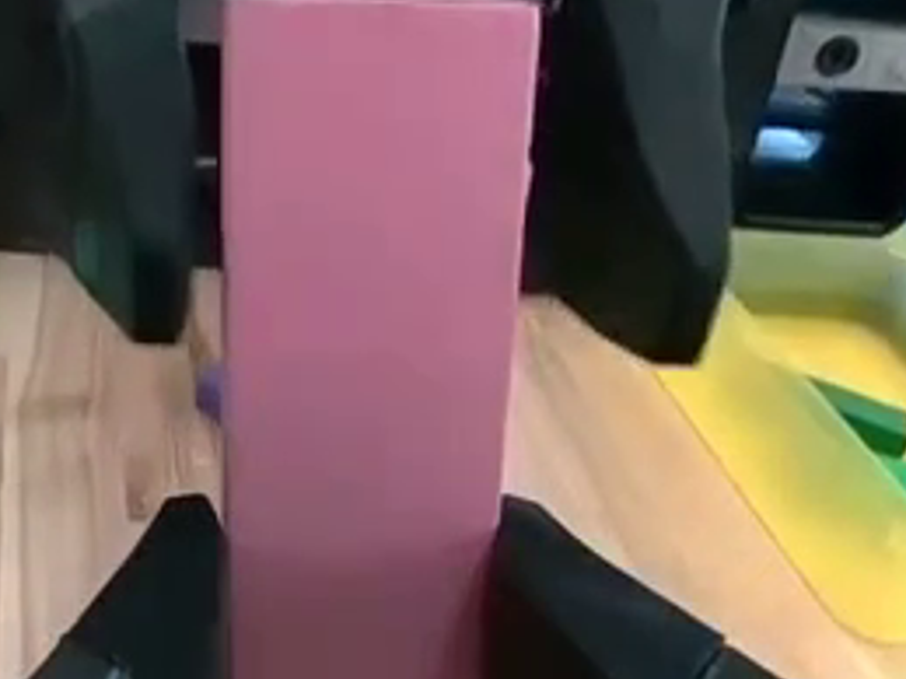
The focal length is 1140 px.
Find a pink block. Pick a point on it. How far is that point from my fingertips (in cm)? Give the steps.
Where the fingertips would meet: pixel (410, 551), depth: about 10.9 cm
Pink block: pixel (379, 78), depth: about 8.1 cm
Forward = object depth - fingertip depth = 8.1 - 10.9 = -2.8 cm
Right of the fingertips: about -0.5 cm
Down from the fingertips: about -3.8 cm
Distance = sqrt(forward^2 + right^2 + down^2) = sqrt((-2.8)^2 + (-0.5)^2 + (-3.8)^2) = 4.7 cm
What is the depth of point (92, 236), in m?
0.096
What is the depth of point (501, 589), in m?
0.090
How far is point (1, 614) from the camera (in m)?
0.358
